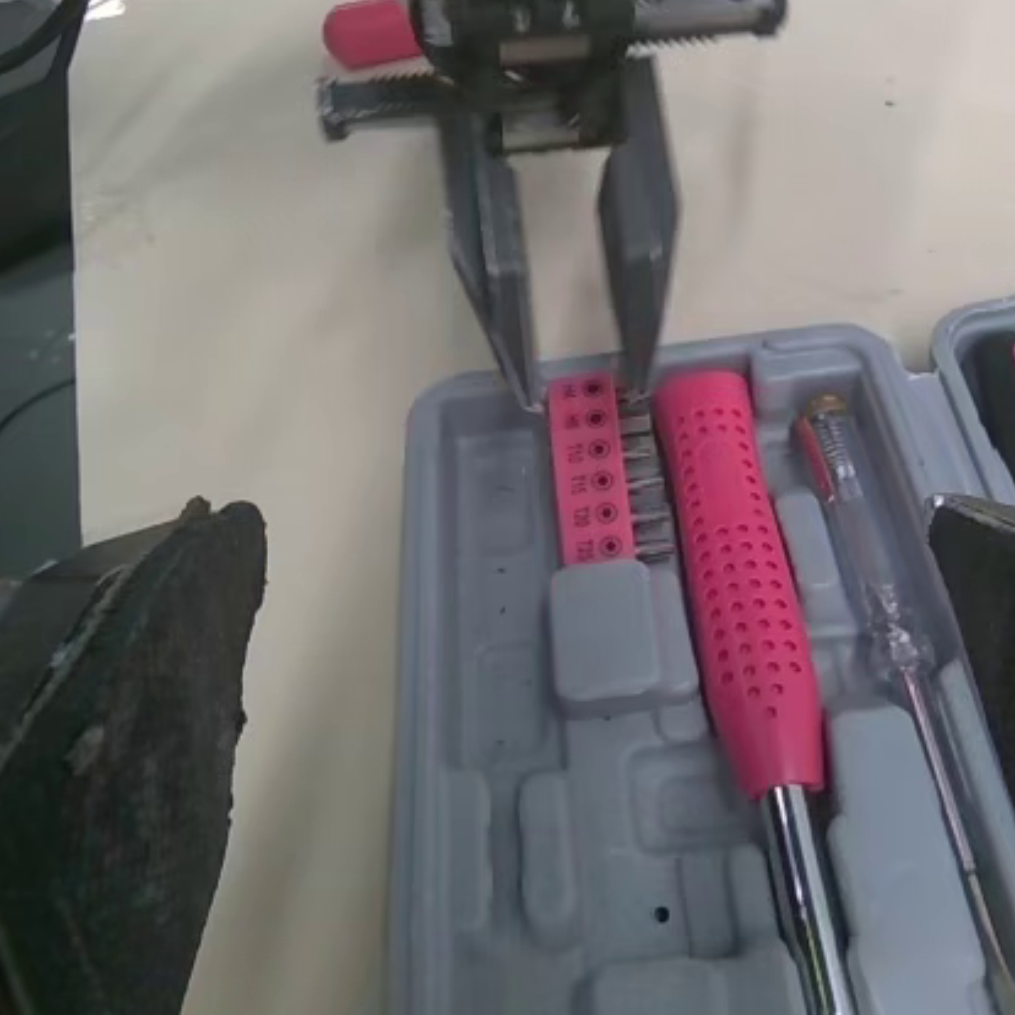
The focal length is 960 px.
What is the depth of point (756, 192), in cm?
30.7
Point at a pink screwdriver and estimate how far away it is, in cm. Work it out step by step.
Pixel: (753, 641)
Edges: (710, 705), (818, 684)
Apparent span = √((818 - 710)² + (705 - 684)²) = 110 px
Real span ≈ 2.2 cm
Depth = focal length · real span / apparent span = 960 · 2.2 / 110 = 19.2 cm
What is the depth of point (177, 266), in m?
0.334
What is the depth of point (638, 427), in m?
0.241
